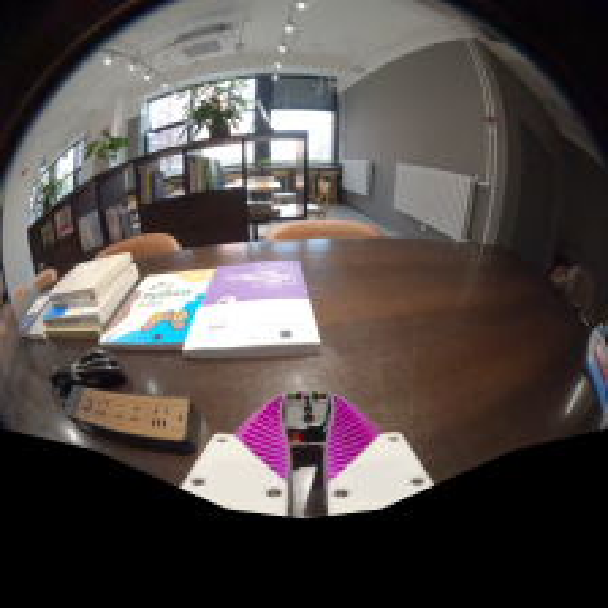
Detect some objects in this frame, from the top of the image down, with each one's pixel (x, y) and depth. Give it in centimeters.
green potted plant: [264, 164], 460.4 cm
white radiator: [356, 175], 428.0 cm
white radiator: [438, 199], 219.9 cm
orange chair: [299, 229], 75.9 cm
orange chair: [142, 245], 70.9 cm
purple and white book: [261, 308], 38.4 cm
white book: [161, 313], 37.2 cm
power strip: [145, 422], 18.2 cm

